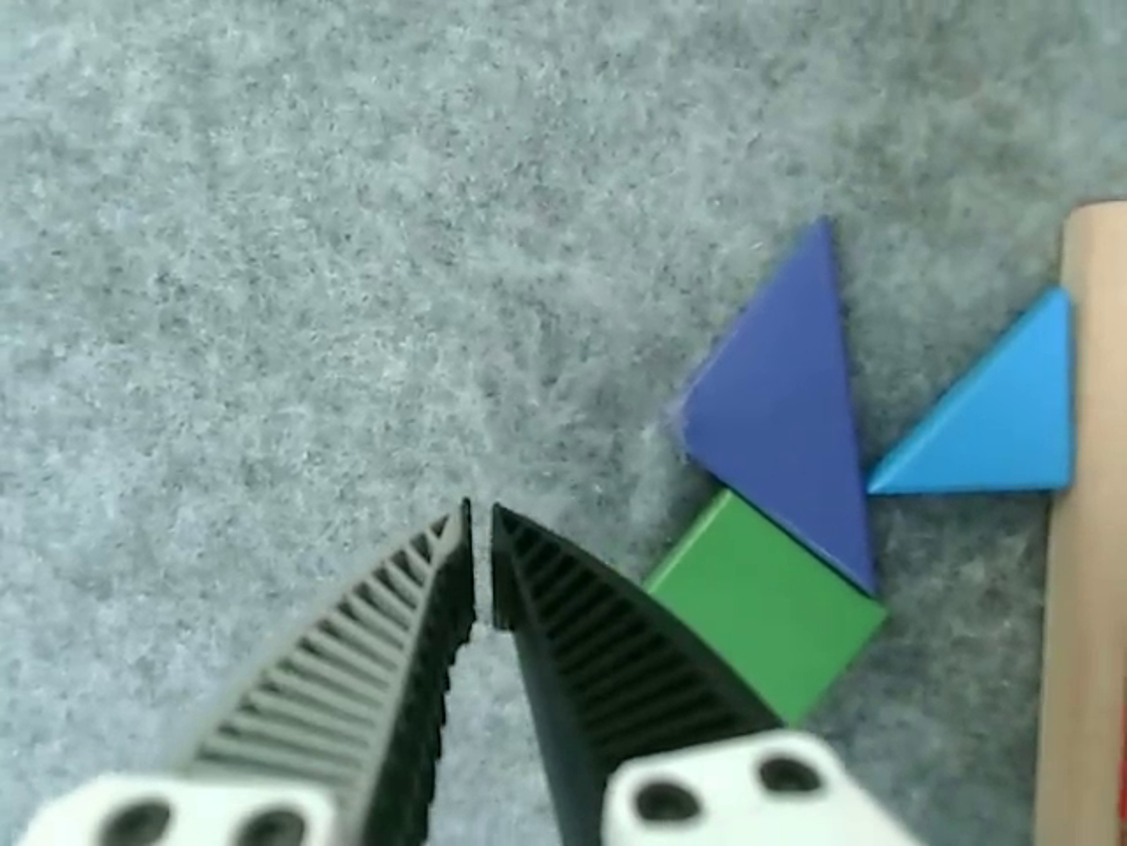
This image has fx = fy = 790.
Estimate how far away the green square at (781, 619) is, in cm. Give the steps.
Actual size: about 3.5 cm
Edge pixels: (683, 536), (842, 671)
Size in pixels = sqrt((842 - 683)^2 + (671 - 536)^2) = 209 px
Depth = focal length * actual size / size in pixels = 790 * 3.5 / 209 = 13.2 cm
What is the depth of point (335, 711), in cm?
8.5
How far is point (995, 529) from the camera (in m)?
0.14
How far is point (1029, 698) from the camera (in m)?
0.14
